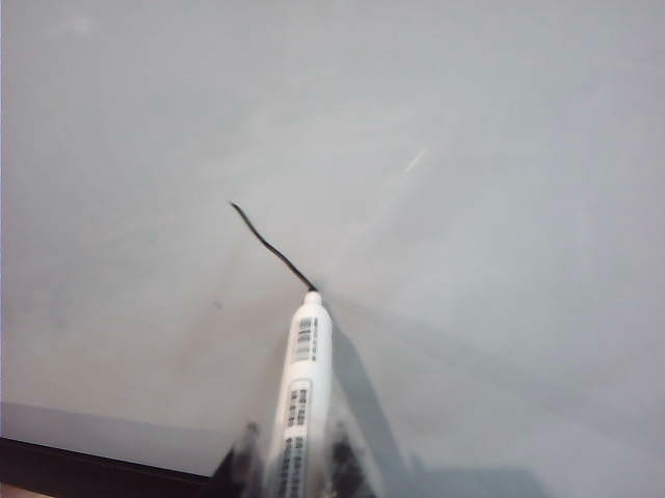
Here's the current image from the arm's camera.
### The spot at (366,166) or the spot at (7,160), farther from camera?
The spot at (7,160).

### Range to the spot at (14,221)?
21.5 cm.

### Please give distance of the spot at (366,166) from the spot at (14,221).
16.6 cm.

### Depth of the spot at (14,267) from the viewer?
21.9 cm.

